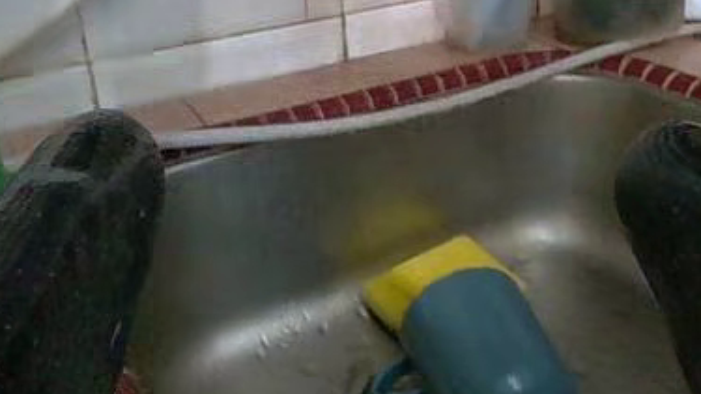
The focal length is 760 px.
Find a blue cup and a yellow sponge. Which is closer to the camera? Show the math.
Blue cup: pixel (485, 385), depth ≈ 40.9 cm
Yellow sponge: pixel (389, 295), depth ≈ 52.5 cm
Compare the depths: 40.9 < 52.5
Closer to the camera: blue cup
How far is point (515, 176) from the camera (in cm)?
57.7
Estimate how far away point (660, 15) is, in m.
0.564
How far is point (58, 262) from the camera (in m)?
0.069
